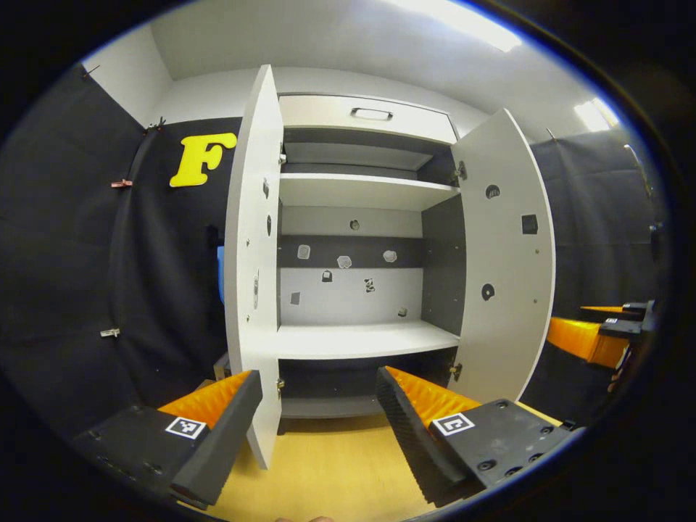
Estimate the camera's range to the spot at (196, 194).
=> 22.4 centimetres
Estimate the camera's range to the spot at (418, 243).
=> 29.4 centimetres
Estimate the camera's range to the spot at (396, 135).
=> 19.9 centimetres
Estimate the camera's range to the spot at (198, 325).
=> 23.1 centimetres
